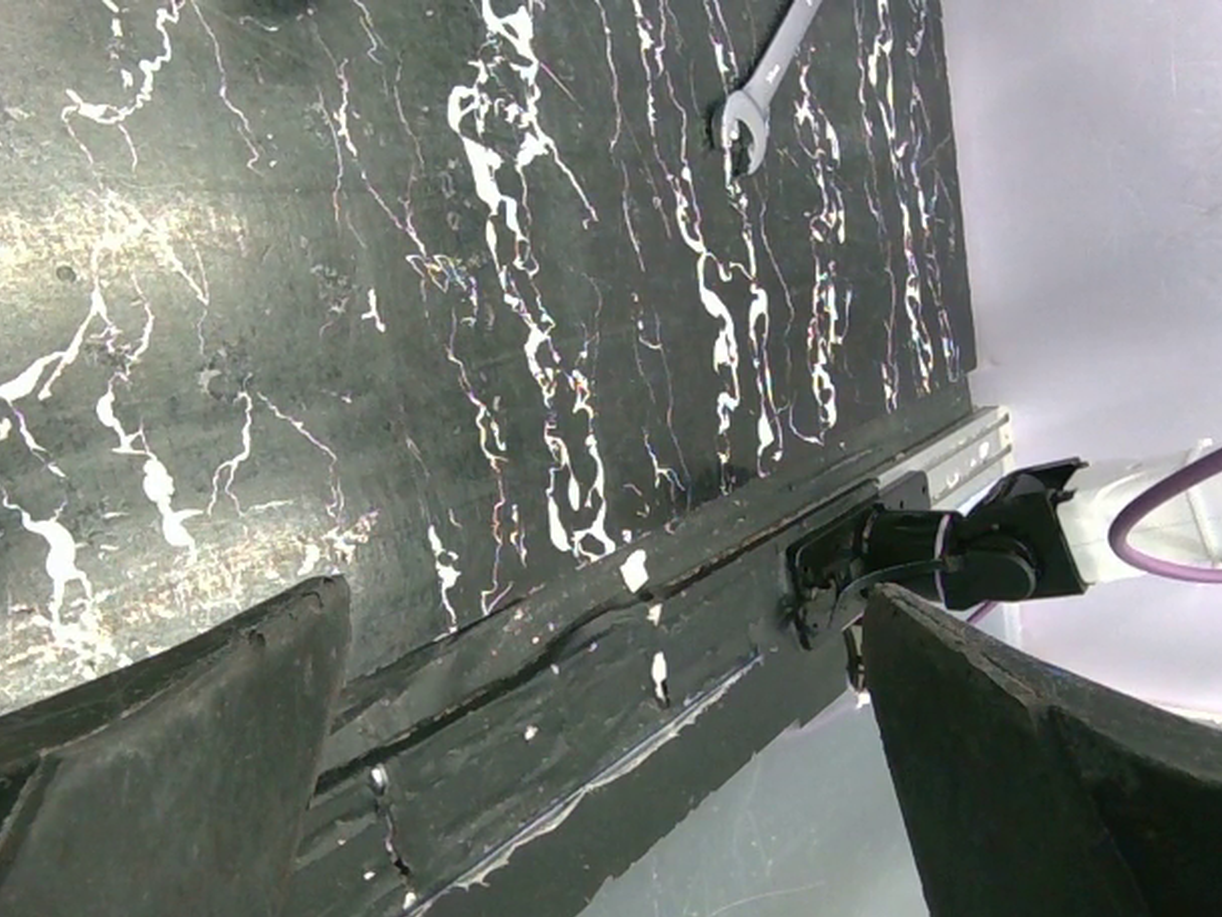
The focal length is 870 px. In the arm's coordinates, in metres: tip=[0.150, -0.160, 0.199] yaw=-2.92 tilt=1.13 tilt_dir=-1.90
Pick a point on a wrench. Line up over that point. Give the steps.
Wrench: at (752, 99)
Where the gripper would land: (164, 546)
Offset right in the picture ≈ 0.315 m
Offset up in the picture ≈ 0.247 m
Picture right, in the arm's axes = (cos(yaw), sin(yaw)) = (cos(-2.92), sin(-2.92)) = (-0.976, -0.220)
Picture up, in the arm's axes = (-sin(yaw), cos(yaw)) = (0.220, -0.976)
Move = offset right · picture right + offset up · picture up = 0.315 · (-0.976, -0.220) + 0.247 · (0.220, -0.976) = (-0.253, -0.310) m
Target = tip + move = (0.150, -0.160) + (-0.253, -0.310) = (-0.103, -0.470) m
Distance to move = √((-0.253)² + (-0.310)²) = 0.400 m
Already lined up (within 0.02 m)? 0.400 ≥ 0.02, so no
